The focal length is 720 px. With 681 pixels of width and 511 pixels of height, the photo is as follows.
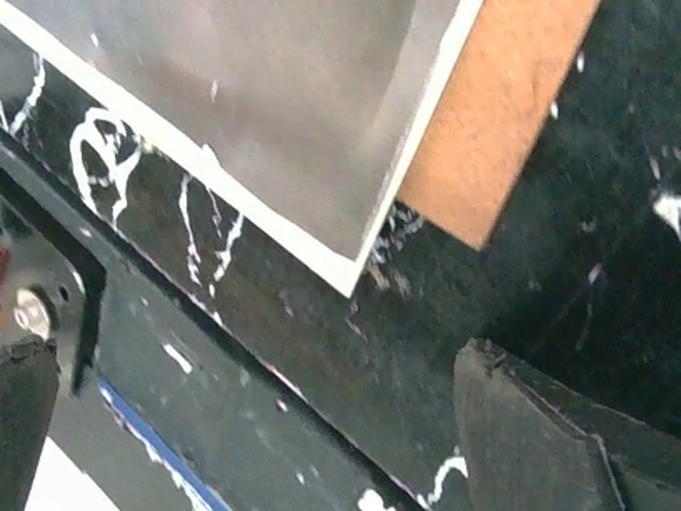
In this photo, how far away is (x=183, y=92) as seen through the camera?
0.175 metres

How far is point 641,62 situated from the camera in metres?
0.115

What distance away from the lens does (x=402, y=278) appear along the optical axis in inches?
6.21

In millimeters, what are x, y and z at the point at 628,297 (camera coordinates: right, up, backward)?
(50, -7, -129)

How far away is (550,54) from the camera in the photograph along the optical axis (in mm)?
121

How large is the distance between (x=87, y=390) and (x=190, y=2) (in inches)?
6.42

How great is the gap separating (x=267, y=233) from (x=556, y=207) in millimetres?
73

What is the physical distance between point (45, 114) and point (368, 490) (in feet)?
0.483

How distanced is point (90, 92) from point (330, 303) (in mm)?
92

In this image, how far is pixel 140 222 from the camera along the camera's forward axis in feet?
0.681

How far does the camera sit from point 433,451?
0.556 ft

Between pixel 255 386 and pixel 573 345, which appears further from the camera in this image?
pixel 255 386

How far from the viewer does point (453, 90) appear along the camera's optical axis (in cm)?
13.3

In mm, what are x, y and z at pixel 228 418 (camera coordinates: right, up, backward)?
(-35, -50, -220)

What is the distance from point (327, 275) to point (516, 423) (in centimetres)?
6.8

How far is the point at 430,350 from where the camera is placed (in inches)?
6.29

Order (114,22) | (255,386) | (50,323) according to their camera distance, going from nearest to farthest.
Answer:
(114,22), (255,386), (50,323)

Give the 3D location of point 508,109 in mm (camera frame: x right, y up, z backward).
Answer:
(29, 25, -129)

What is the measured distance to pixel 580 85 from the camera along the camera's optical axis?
12.1 cm

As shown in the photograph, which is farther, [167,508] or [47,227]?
[167,508]

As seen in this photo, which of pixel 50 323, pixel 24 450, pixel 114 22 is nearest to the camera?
pixel 24 450

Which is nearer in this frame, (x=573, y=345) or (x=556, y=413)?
(x=556, y=413)

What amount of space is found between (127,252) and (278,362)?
2.64 inches
